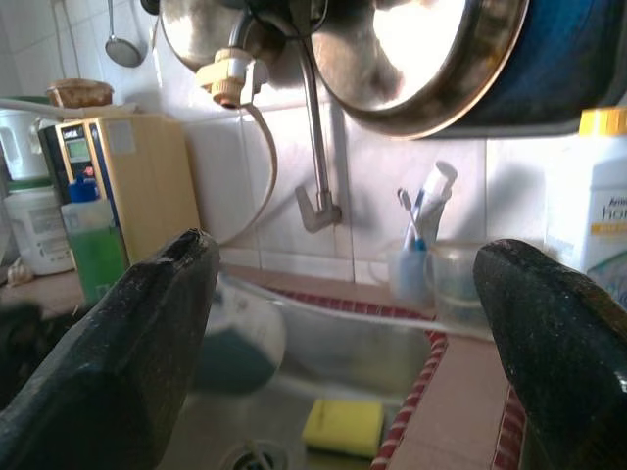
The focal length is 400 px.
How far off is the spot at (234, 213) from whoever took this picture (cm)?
Relative to the camera, the spot at (234, 213) sits at a depth of 72.6 centimetres.

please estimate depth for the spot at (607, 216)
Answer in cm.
The spot at (607, 216) lies at roughly 34.6 centimetres from the camera.

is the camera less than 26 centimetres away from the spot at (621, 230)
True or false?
False.

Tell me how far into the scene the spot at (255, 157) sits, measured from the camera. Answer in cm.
The spot at (255, 157) appears at a camera distance of 66.7 centimetres.

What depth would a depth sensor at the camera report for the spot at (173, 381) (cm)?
The spot at (173, 381) lies at roughly 7.3 centimetres from the camera.

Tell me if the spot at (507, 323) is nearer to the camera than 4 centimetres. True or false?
False.

